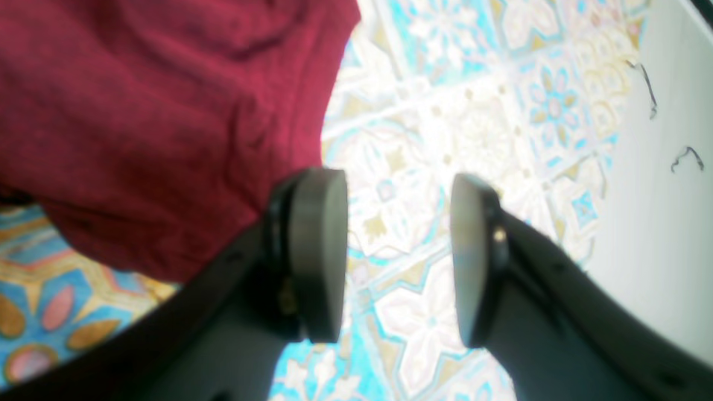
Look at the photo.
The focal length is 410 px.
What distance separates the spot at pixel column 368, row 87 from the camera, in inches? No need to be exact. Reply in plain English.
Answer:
The distance between the lens and the spot at pixel column 368, row 87 is 10 inches.
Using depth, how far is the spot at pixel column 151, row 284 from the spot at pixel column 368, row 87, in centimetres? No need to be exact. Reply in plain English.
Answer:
The actual distance between the spot at pixel column 151, row 284 and the spot at pixel column 368, row 87 is close to 16 centimetres.
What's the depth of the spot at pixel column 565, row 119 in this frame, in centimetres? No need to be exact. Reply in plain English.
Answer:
Relative to the camera, the spot at pixel column 565, row 119 sits at a depth of 33 centimetres.
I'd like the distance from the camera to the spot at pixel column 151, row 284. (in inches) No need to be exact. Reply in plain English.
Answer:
In this image, the depth of the spot at pixel column 151, row 284 is roughly 8 inches.
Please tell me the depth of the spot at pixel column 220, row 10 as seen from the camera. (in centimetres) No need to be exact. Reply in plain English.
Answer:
The spot at pixel column 220, row 10 sits 22 centimetres from the camera.
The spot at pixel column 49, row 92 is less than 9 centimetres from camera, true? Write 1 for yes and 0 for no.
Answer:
0
